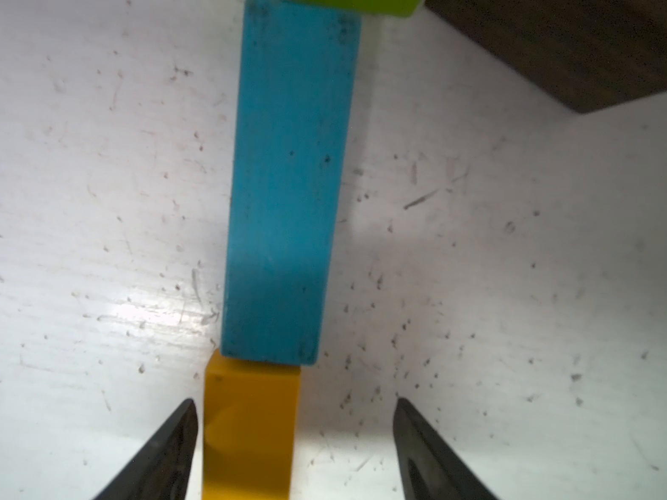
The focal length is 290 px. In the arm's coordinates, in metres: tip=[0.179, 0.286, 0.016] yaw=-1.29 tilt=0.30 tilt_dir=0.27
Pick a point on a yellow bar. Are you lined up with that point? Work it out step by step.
Yellow bar: pixel (250, 440)
Spot straight below the gripper: (298, 413)
Offset right in the picture ≈ -0.014 m
Offset up in the picture ≈ -0.003 m
Picture right, in the arm's axes = (cos(yaw), sin(yaw)) = (cos(-1.29), sin(-1.29)) = (0.277, -0.961)
Picture up, in the arm's axes = (-sin(yaw), cos(yaw)) = (0.961, 0.277)
Move = offset right * picture right + offset up * picture up = -0.014 * (0.277, -0.961) + (-0.003) * (0.961, 0.277) = (-0.007, 0.013) m
New position = tip + move = (0.179, 0.286) + (-0.007, 0.013) = (0.172, 0.299) m
Length of the move = sqrt((-0.007)^2 + 0.013^2) = 0.015 m
Lined up (within 0.02 m)? 0.015 < 0.02, so yes
